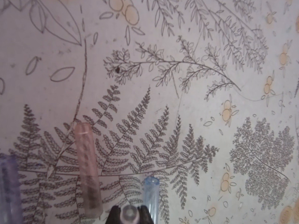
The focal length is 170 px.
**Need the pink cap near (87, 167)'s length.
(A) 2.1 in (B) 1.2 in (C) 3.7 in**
A

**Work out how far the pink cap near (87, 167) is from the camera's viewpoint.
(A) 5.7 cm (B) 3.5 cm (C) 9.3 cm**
C

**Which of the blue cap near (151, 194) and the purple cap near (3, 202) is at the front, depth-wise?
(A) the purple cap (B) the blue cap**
A

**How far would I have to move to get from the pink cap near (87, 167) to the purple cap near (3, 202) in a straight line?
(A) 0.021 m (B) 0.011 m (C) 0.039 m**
C

